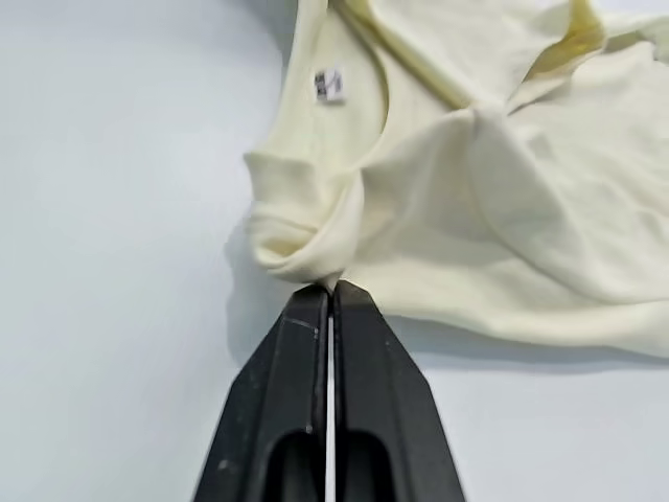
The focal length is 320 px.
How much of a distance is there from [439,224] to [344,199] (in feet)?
0.135

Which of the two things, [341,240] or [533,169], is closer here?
[341,240]

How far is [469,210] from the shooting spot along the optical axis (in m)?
0.129

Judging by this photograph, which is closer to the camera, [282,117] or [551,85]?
[282,117]

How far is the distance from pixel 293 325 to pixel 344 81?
0.125 meters

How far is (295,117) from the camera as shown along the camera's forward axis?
5.06 inches

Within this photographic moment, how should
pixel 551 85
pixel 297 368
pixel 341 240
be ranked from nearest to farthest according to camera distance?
pixel 297 368
pixel 341 240
pixel 551 85

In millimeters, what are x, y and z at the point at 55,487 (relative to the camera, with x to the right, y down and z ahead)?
(-70, 55, 78)

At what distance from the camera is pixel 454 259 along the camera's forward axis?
127mm

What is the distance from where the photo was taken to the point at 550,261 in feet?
0.446

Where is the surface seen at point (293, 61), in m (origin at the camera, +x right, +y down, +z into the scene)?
(-0.018, -0.092, 0.141)

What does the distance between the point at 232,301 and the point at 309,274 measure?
0.027 m

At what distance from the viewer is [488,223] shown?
0.131m

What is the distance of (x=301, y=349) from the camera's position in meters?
0.067

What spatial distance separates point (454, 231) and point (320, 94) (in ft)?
0.272

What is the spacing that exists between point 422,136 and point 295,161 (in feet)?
0.170

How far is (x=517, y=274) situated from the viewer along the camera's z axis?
134 millimetres

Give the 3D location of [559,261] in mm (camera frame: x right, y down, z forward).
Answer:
(97, -3, 137)

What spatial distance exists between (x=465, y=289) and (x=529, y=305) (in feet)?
0.104

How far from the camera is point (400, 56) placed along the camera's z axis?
0.163m

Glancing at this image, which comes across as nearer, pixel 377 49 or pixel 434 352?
pixel 434 352

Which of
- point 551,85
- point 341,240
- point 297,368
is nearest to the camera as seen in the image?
point 297,368

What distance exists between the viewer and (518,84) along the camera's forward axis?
17.3 centimetres
